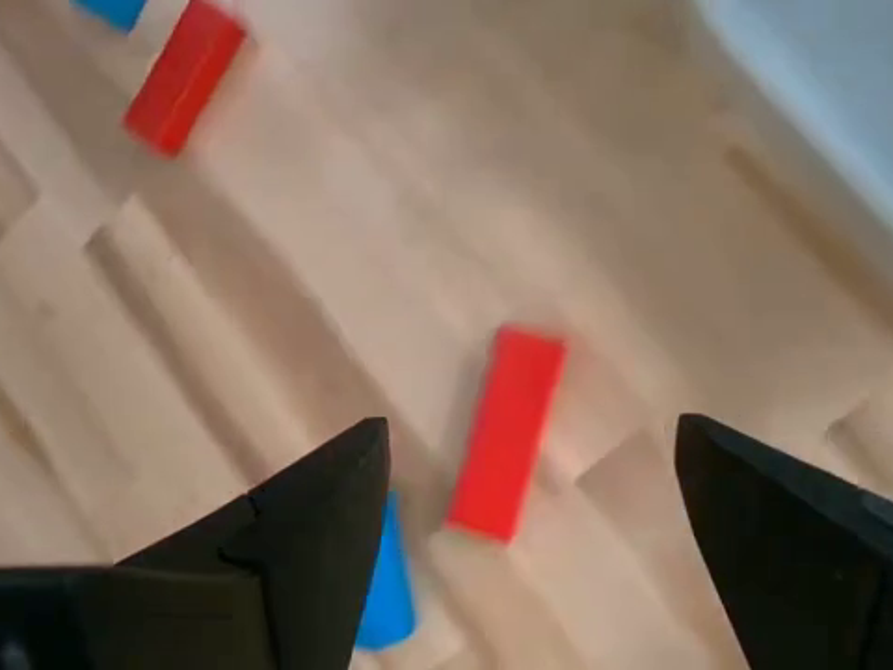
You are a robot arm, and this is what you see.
If a pointer landed on the red bar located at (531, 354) when it was meant for the blue block located at (389, 616), which direction would correct it, left or right? Answer: left
If the blue block located at (389, 616) were moved to the other side of the red bar, which way would it travel in the picture, left or right? Answer: right
